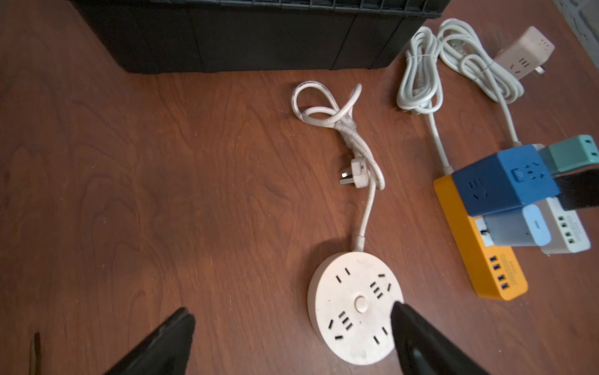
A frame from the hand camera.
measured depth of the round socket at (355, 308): 21.5 centimetres
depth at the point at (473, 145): 34.4 centimetres
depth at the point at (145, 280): 21.2 centimetres
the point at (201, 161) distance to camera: 25.2 centimetres
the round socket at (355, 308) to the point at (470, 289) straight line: 18.5 centimetres
